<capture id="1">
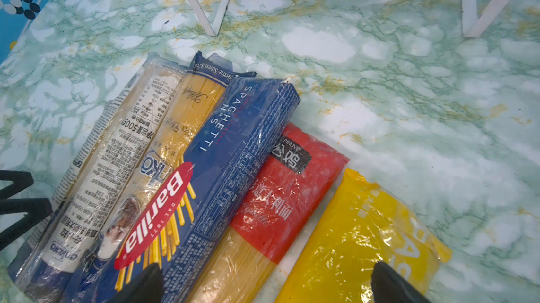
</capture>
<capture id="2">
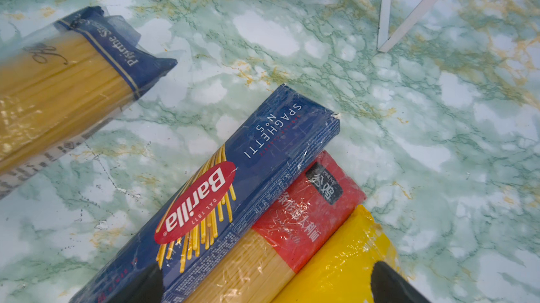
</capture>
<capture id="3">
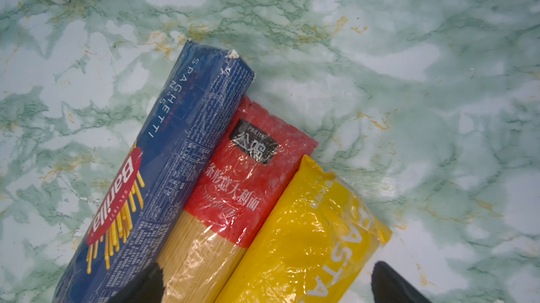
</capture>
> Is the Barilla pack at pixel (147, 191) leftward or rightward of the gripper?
left
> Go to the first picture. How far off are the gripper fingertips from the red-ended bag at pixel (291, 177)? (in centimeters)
9.2
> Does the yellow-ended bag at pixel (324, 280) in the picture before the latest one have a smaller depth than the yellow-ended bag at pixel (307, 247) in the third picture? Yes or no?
no
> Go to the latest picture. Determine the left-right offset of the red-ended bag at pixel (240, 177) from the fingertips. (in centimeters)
1.8 left
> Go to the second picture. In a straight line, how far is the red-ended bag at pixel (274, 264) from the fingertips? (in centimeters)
10.7
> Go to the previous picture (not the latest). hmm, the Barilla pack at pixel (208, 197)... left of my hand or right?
left
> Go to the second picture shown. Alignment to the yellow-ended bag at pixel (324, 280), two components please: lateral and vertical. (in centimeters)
5.3 right; 9.7 down
